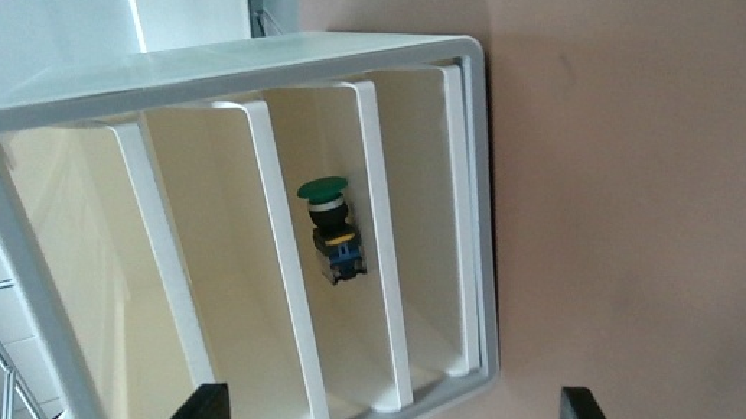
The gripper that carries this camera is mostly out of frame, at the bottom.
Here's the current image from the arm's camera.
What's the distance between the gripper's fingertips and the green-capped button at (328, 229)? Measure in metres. 0.270
